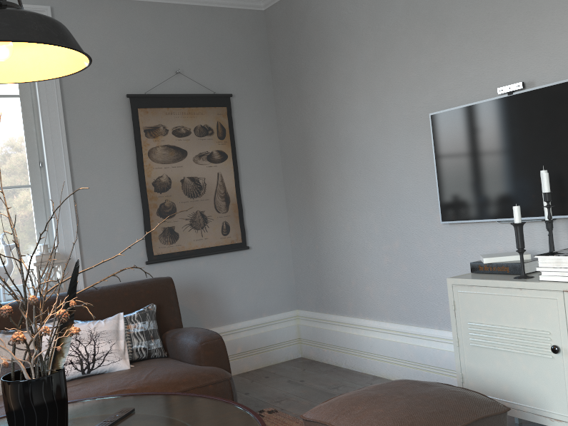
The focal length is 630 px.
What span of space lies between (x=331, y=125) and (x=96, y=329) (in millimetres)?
2068

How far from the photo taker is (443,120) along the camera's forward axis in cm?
341

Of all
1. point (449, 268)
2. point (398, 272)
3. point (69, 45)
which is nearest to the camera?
point (69, 45)

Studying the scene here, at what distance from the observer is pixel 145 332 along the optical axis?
335cm

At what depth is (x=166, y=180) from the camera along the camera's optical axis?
4288 mm

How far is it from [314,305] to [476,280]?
2.08 metres

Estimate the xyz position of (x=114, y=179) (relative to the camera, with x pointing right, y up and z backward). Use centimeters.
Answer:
(-111, 22, -414)

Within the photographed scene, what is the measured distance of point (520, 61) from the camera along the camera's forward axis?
303 centimetres

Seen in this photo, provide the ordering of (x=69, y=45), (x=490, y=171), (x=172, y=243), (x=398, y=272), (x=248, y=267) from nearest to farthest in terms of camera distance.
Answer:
(x=69, y=45)
(x=490, y=171)
(x=398, y=272)
(x=172, y=243)
(x=248, y=267)

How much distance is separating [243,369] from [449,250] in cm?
183

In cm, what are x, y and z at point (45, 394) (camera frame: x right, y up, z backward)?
(-68, -52, -179)

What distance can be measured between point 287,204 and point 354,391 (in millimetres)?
2523

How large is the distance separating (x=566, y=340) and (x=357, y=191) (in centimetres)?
194

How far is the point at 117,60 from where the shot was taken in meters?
4.19

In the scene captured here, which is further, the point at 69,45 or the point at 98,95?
the point at 98,95

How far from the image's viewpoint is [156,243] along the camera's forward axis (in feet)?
13.9

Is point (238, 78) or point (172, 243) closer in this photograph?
point (172, 243)

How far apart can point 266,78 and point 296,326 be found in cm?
189

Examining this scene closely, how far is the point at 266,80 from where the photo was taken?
15.8ft

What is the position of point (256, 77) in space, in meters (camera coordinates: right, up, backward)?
(-0.20, 1.02, -4.77)

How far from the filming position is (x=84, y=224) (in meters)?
4.01

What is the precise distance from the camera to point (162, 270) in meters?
4.28

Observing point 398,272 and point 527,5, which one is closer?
point 527,5
